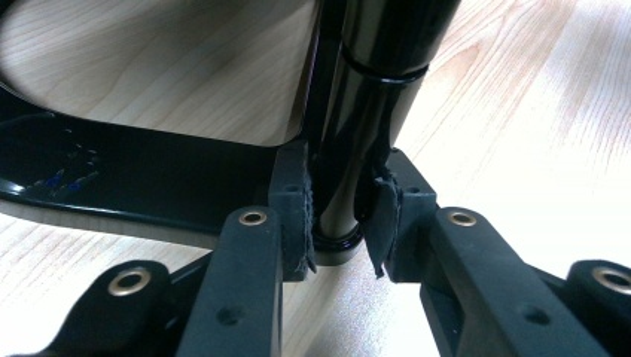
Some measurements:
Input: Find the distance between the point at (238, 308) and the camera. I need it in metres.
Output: 0.052 metres
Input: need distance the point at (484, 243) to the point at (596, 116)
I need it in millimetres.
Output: 169 millimetres
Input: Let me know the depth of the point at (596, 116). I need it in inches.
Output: 6.9 inches
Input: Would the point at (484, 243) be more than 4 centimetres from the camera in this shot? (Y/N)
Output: Y
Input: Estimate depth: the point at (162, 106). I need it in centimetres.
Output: 14.8 centimetres
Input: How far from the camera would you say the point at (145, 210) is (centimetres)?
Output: 10.0 centimetres
